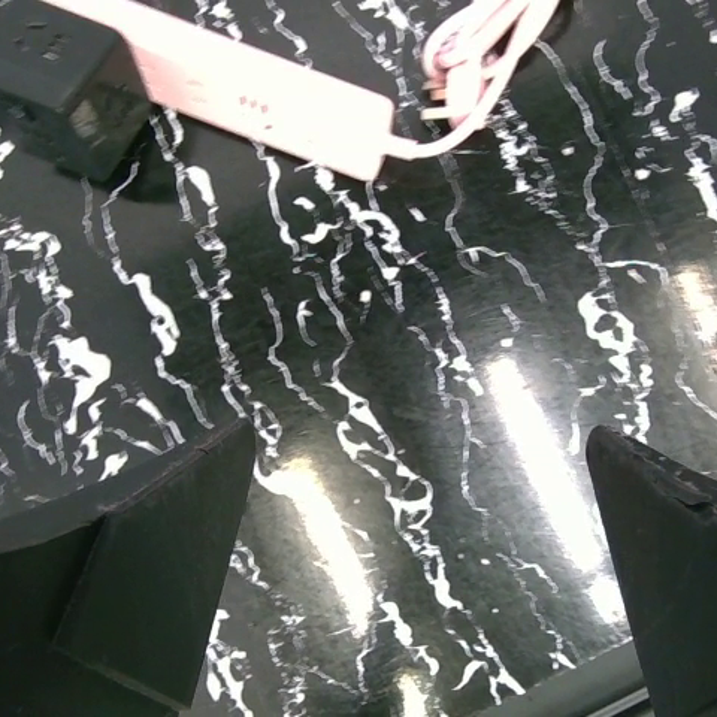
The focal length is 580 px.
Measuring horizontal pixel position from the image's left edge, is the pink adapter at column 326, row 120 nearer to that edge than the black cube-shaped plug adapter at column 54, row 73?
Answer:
no
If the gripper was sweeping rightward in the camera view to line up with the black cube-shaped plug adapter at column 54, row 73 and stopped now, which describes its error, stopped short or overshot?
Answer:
overshot
